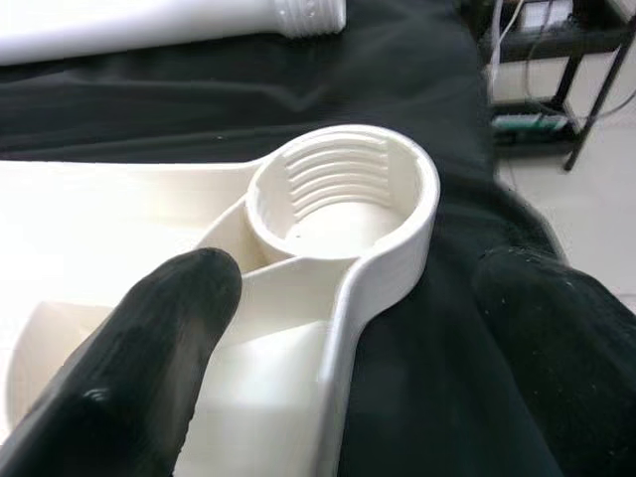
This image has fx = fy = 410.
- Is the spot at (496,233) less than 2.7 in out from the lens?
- No
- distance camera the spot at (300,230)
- 6.3 in
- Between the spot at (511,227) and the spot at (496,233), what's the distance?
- 0.2 in
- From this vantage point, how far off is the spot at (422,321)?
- 5.3 in
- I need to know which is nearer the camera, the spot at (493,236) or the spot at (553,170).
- The spot at (493,236)
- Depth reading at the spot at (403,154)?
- 5.5 in
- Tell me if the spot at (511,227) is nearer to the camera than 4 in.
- No
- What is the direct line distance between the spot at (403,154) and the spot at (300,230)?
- 2.0 in
